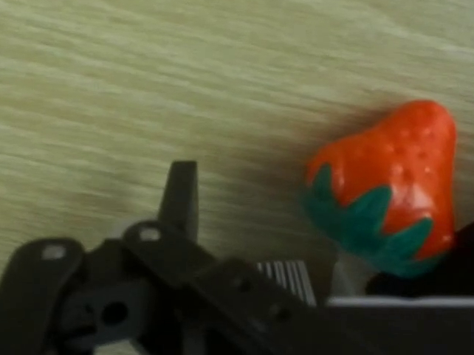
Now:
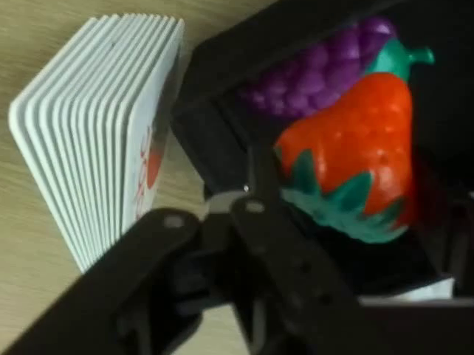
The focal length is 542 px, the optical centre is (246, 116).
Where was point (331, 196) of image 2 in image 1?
moved
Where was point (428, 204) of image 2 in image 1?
on the gripper
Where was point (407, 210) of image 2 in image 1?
on the gripper
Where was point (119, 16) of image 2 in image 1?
hidden
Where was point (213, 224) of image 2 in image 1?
on the gripper
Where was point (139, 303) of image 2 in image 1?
on the gripper
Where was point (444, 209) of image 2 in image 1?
on the gripper
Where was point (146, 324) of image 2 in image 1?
on the gripper
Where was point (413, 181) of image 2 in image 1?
on the gripper
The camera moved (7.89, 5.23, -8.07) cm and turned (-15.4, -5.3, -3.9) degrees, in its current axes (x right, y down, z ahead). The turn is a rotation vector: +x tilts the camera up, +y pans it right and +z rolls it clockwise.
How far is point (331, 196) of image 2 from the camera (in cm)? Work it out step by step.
Match in image 1: it moved, so can't triangulate
Estimated depth ~ 14.6 cm
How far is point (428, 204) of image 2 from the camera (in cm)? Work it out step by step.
Match in image 1: it moves with the camera, so can't triangulate
Estimated depth ~ 14.9 cm
